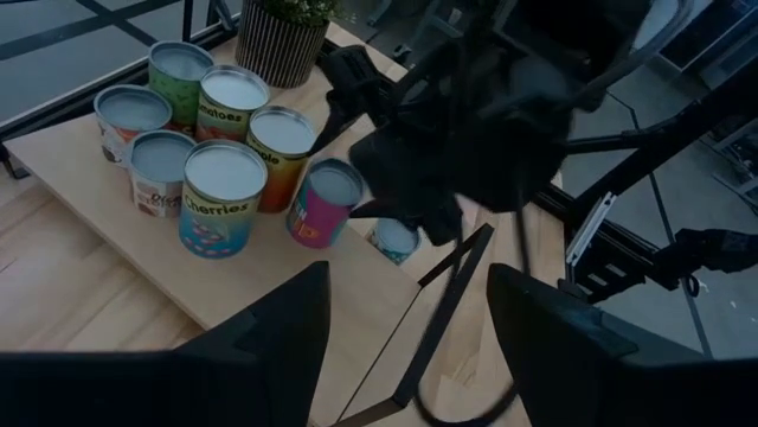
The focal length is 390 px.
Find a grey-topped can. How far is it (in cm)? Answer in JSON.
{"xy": [180, 61], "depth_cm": 40.2}
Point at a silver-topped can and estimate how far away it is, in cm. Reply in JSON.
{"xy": [133, 110], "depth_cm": 37.1}
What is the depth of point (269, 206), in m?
0.43
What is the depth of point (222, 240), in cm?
35.5
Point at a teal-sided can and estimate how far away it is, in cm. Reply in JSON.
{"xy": [393, 237], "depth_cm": 48.9}
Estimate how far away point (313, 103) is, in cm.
66.0
